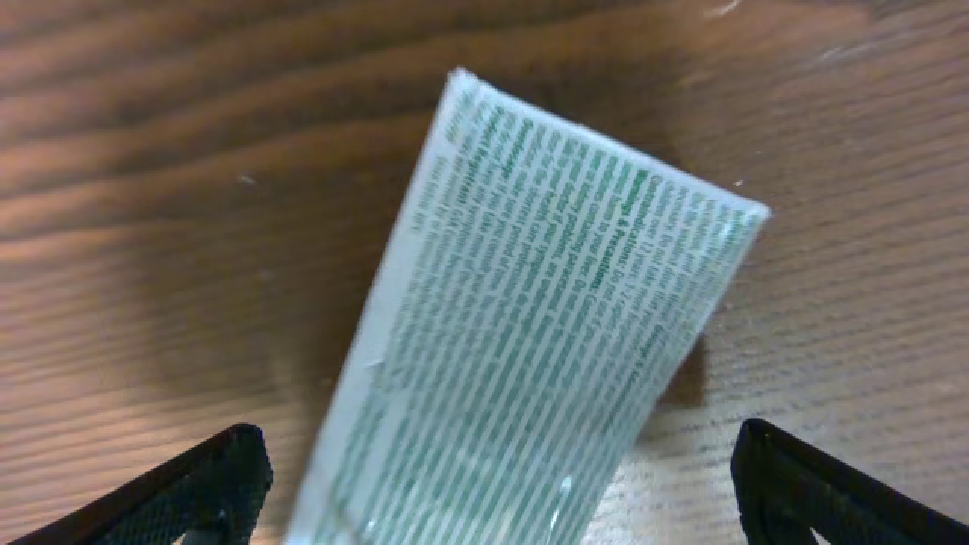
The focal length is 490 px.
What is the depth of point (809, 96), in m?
0.093
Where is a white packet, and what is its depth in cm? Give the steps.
Location: (567, 247)
Edge pixels: (366, 302), (641, 426)
Span in the image = √((641 - 366)² + (426 - 302)²) = 302 px
Real span ≈ 4.7 cm
Distance = focal length · real span / span in the image = 490 · 4.7 / 302 = 7.6 cm
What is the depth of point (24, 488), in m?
0.123
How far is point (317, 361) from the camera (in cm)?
11.1
